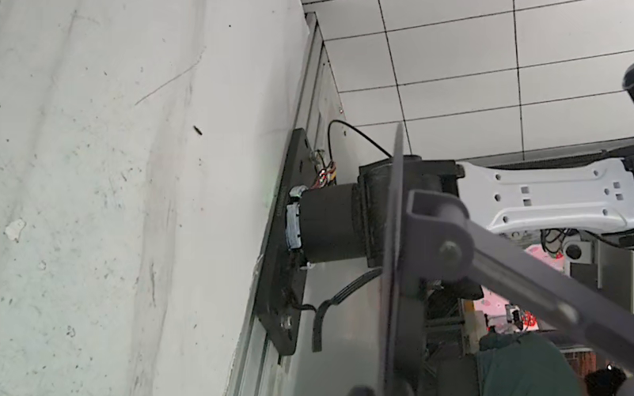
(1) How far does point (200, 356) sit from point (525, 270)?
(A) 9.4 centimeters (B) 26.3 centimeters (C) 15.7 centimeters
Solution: (B) 26.3 centimeters
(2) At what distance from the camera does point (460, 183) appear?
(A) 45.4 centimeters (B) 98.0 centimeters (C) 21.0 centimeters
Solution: (A) 45.4 centimeters
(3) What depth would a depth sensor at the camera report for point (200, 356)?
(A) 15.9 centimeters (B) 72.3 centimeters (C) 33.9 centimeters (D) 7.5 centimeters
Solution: (C) 33.9 centimeters
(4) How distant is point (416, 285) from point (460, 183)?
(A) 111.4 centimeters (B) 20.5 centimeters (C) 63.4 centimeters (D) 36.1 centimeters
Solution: (D) 36.1 centimeters
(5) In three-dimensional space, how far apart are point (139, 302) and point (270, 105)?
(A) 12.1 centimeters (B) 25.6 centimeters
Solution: (B) 25.6 centimeters
